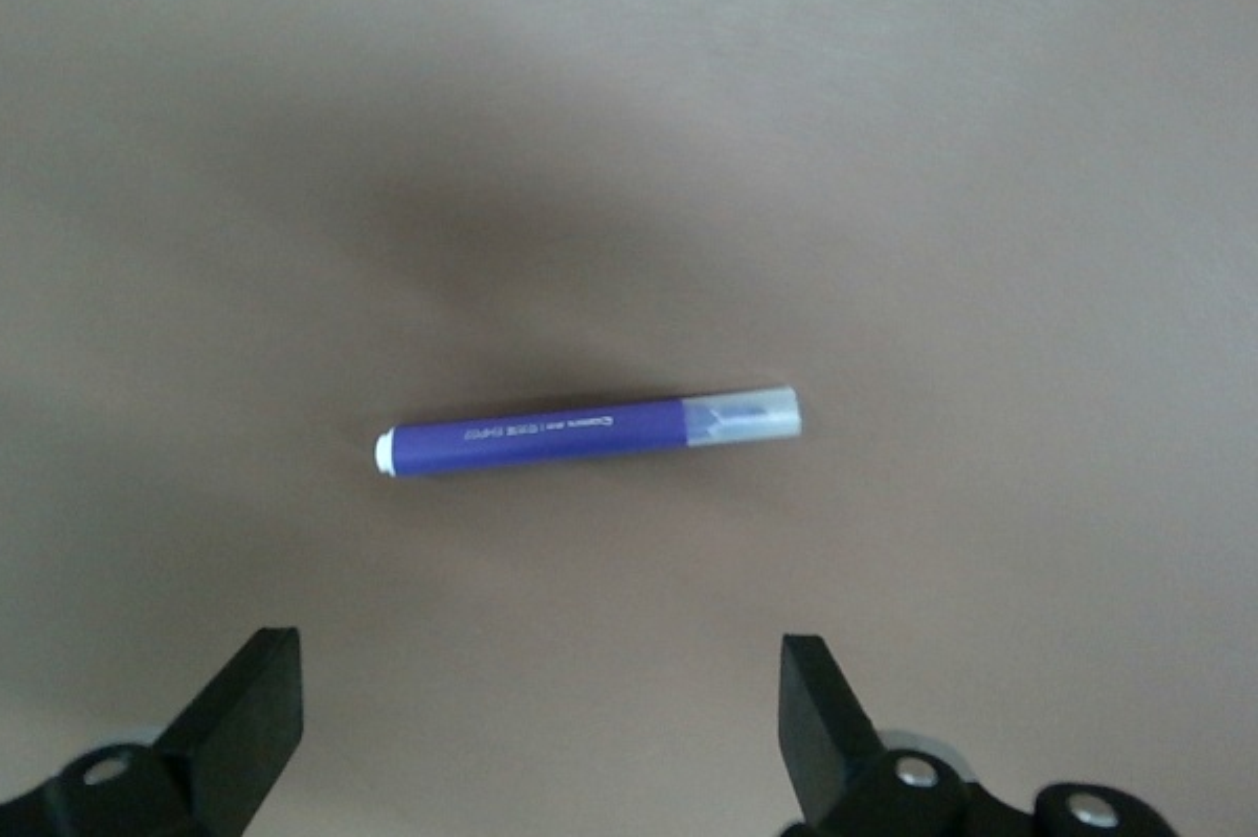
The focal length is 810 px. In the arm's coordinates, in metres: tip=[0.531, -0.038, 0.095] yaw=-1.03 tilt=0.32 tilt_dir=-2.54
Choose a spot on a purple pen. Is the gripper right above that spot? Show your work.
Purple pen: at (587, 432)
Where the gripper would land: (553, 426)
Error right in the picture: about 0.010 m
Error up in the picture: about -0.003 m
Picture right, in the arm's axes = (cos(yaw), sin(yaw)) = (cos(-1.03), sin(-1.03)) = (0.515, -0.857)
Picture up, in the arm's axes = (-sin(yaw), cos(yaw)) = (0.857, 0.515)
Move = error right * picture right + error up * picture up = 0.010 * (0.515, -0.857) + (-0.003) * (0.857, 0.515) = (0.003, -0.010) m
Goal = tip + move = (0.531, -0.038) + (0.003, -0.010) = (0.534, -0.048) m
Distance to move = sqrt(0.003^2 + (-0.010)^2) = 0.010 m
Lined up (within 0.02 m)? 0.010 < 0.02, so yes
